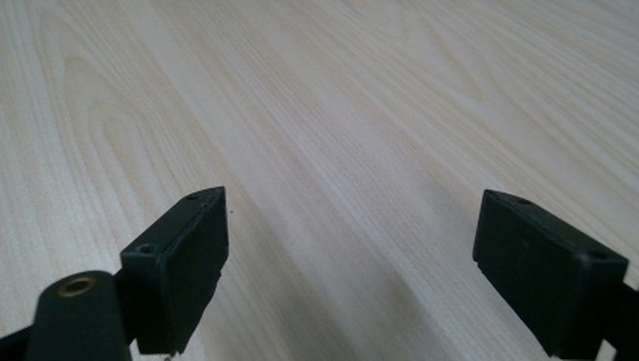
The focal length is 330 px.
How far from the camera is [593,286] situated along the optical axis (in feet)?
0.206

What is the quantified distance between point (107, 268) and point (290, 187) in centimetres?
8.0

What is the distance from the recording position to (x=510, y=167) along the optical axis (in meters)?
0.157

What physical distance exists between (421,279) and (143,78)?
6.63 inches

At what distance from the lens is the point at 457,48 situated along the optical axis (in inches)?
7.61

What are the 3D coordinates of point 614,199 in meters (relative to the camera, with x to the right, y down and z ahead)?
(0.138, 0.009, 0.152)

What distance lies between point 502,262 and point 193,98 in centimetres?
15.4

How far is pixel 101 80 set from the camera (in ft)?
0.561

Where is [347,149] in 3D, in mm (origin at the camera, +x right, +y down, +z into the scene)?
(14, -15, 158)

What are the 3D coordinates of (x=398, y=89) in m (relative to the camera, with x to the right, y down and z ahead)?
(0.043, -0.049, 0.177)

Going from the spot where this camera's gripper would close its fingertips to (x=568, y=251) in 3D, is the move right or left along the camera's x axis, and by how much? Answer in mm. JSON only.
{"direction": "right", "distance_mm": 41}

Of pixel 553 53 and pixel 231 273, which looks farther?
pixel 553 53

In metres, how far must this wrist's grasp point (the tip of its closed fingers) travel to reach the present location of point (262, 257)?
0.045

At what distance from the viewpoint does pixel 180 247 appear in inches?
2.64

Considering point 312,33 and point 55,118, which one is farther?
point 312,33

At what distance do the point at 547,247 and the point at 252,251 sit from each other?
101 millimetres

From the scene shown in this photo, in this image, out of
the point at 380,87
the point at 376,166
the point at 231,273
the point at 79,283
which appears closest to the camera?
the point at 79,283

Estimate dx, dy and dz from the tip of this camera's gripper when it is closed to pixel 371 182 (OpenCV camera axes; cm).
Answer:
(1.5, -0.5, 3.8)

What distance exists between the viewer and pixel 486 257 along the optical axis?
92 mm

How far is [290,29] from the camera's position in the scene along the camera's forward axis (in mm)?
195

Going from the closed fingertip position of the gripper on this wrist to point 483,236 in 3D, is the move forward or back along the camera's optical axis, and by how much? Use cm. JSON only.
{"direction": "back", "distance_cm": 1.9}

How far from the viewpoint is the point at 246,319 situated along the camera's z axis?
0.123m

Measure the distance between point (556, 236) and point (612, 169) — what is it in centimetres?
13.1

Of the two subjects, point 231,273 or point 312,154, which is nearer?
point 231,273

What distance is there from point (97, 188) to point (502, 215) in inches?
6.19

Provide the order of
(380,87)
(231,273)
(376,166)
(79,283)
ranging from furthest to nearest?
1. (380,87)
2. (376,166)
3. (231,273)
4. (79,283)

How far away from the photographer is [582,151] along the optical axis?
16.4cm
